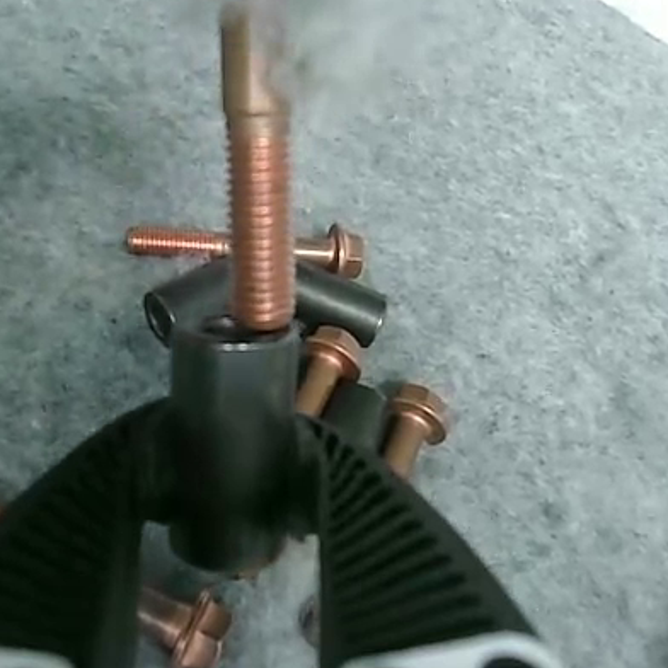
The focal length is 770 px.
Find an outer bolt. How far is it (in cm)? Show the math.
Position in the image: (333, 351)
Opposite edges: (324, 406), (337, 329)
Apparent size = √((337 - 324)² + (406 - 329)²) = 78 px
Actual size ≈ 2.2 cm
Depth = focal length · actual size / apparent size = 770 · 2.2 / 78 = 21.7 cm
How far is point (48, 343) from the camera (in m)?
0.206
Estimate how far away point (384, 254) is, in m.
0.259
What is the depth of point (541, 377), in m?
0.243
